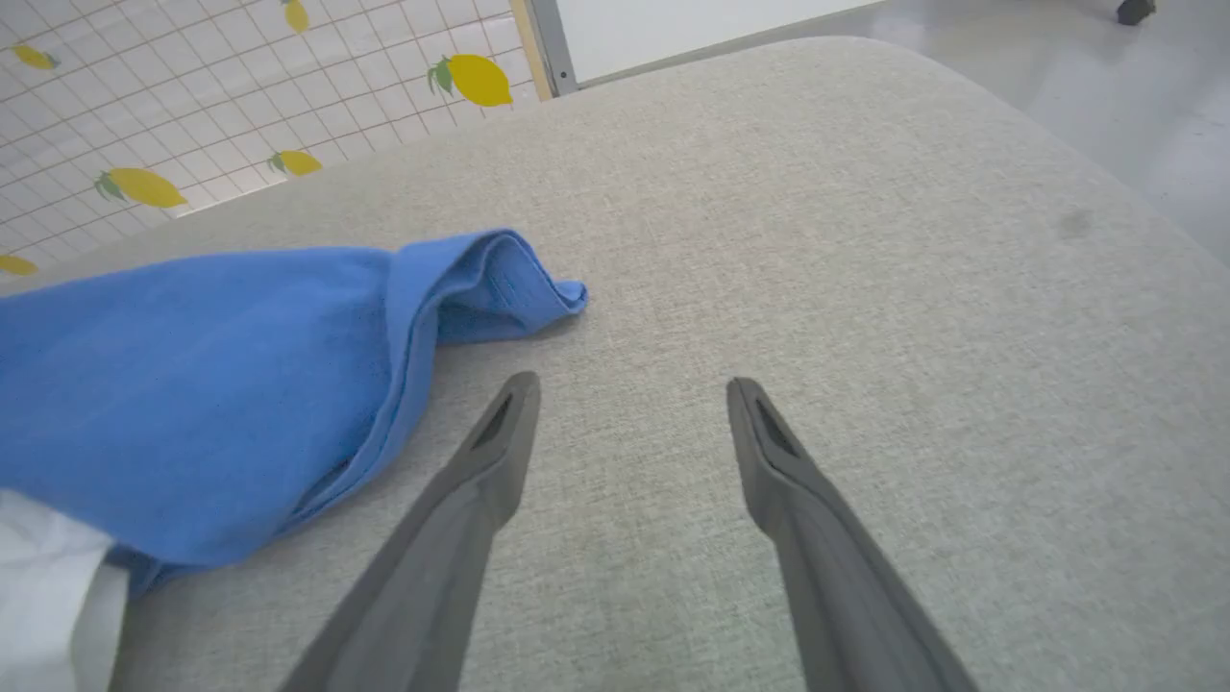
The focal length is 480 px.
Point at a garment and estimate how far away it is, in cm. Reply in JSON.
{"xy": [215, 376], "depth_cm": 14.4}
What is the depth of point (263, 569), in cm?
15.8
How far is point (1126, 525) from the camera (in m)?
0.14
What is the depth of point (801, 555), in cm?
7.3
